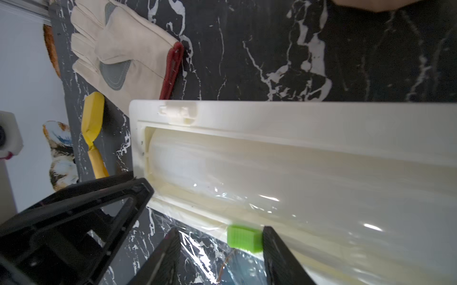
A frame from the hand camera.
how far do I still have to push forward to be even with the beige glove located at x=129, y=54
190 mm or so.
In order to align with the beige glove located at x=129, y=54, should the arm translate left or right?
Left.
